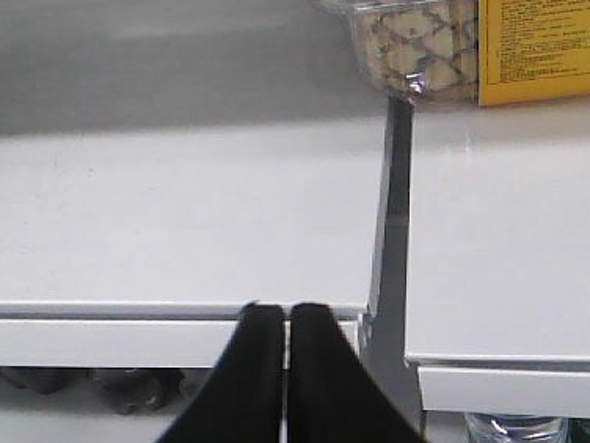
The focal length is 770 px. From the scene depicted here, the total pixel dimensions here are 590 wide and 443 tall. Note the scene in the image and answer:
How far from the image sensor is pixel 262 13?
1.779ft

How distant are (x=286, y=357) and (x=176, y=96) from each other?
0.408 metres

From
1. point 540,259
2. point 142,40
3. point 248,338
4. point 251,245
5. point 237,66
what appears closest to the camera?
point 248,338

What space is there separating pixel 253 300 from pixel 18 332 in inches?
4.81

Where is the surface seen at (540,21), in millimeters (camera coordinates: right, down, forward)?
(118, -96, 367)

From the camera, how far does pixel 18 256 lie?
408mm

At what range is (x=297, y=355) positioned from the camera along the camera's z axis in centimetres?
9.9

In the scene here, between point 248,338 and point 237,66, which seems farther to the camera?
point 237,66

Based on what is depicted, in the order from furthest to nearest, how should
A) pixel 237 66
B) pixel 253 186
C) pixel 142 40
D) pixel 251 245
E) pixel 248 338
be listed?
pixel 142 40 > pixel 237 66 > pixel 253 186 > pixel 251 245 > pixel 248 338

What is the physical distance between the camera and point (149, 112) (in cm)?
48.2

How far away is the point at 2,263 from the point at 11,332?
41 millimetres

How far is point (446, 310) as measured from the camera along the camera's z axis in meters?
0.329

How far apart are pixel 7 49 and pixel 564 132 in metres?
0.415

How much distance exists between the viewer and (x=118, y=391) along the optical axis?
0.659 m

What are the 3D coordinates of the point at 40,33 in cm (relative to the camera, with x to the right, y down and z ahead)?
(-19.8, -14.6, 59.1)

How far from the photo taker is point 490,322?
320mm

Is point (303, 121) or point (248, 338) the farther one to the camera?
point (303, 121)

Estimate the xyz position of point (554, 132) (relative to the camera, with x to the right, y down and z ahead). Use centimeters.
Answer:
(13.1, -4.5, 39.0)

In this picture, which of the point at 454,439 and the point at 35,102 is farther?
the point at 454,439

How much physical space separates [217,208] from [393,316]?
4.50 inches

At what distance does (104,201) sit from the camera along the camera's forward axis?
427 millimetres

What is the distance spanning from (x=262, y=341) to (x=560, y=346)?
0.766 ft

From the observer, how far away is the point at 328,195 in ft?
1.292
